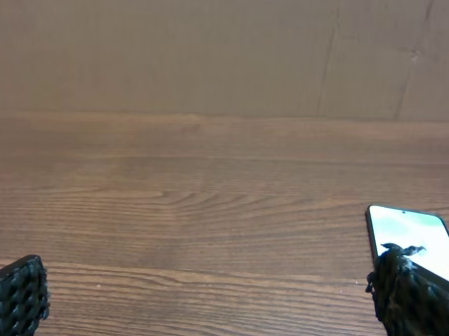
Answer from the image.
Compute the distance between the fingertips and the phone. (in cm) roughly 32.8 cm
